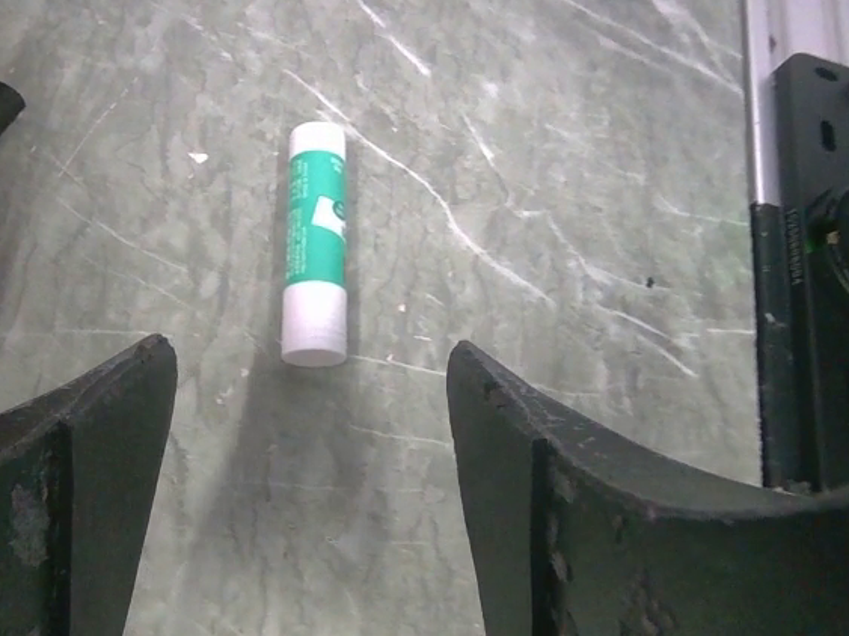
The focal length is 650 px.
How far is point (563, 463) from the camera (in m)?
0.080
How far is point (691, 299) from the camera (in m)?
0.236
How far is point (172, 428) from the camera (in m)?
0.192
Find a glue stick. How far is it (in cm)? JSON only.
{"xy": [312, 323], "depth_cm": 19.3}
